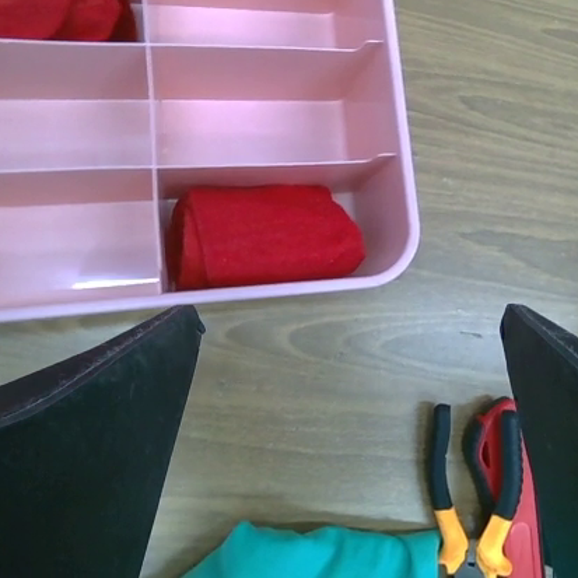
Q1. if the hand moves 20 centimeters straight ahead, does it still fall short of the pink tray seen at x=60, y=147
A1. no

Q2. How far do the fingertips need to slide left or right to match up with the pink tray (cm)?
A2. 16.3 to the left

